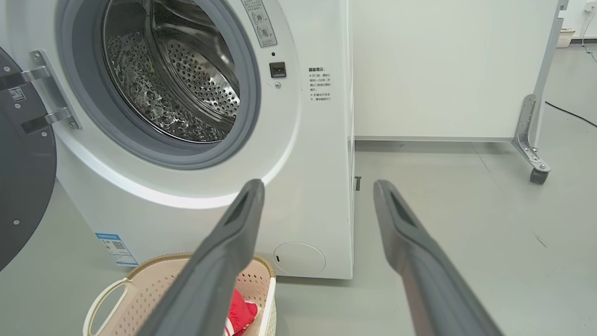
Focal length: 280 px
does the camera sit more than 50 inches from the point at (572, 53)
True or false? True
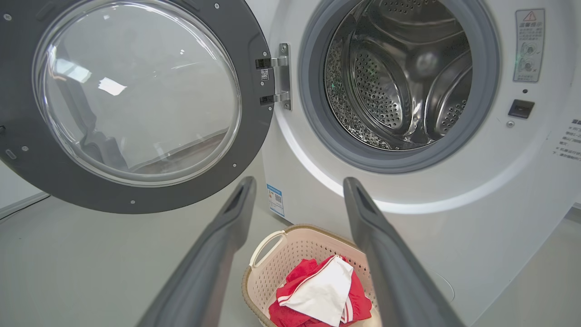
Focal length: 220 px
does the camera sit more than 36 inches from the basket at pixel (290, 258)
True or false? False
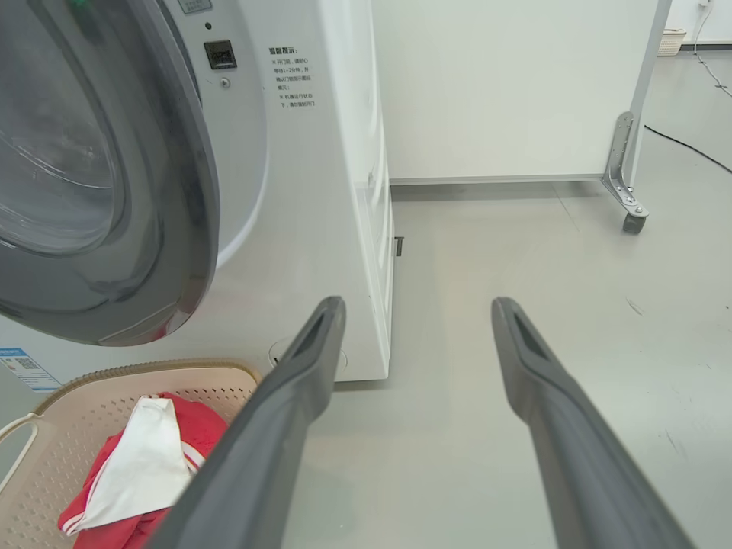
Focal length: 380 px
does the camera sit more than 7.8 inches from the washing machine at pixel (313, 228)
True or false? True
